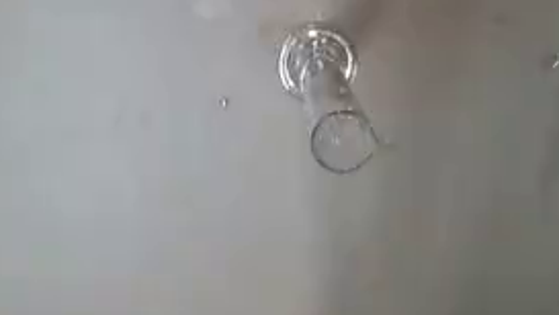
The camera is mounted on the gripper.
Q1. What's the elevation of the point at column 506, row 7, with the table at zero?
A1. approximately 0.0 centimeters

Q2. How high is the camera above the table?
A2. approximately 59.7 centimeters

